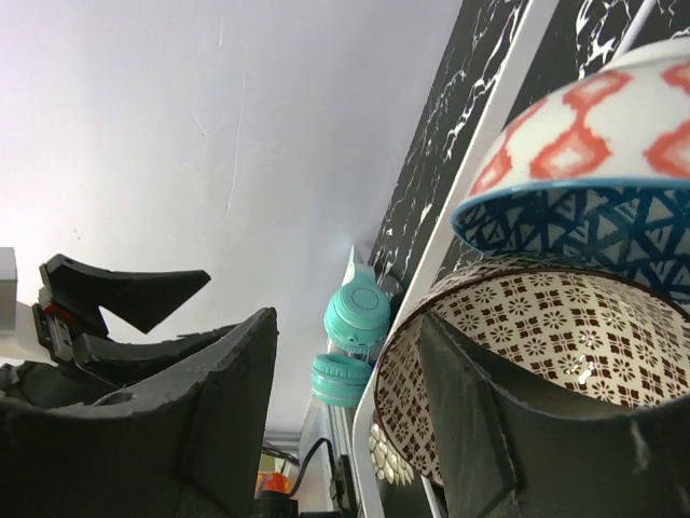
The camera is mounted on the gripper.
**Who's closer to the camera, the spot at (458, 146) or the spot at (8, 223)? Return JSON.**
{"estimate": "spot at (458, 146)"}

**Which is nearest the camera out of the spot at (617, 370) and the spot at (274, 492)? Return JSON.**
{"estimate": "spot at (617, 370)"}

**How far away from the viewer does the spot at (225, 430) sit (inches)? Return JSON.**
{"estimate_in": 3.5}

